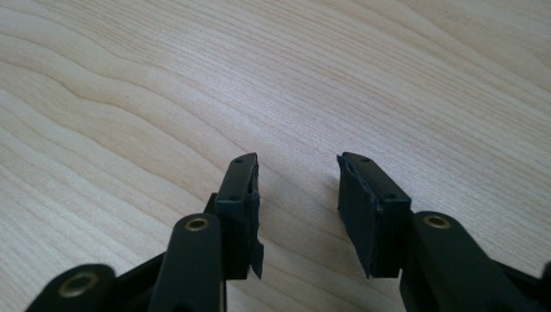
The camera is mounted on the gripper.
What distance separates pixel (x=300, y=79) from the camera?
About 132 millimeters

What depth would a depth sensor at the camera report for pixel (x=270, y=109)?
About 128 millimeters

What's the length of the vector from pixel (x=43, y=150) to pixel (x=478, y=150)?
About 189 millimeters

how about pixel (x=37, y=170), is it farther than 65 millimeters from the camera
Yep

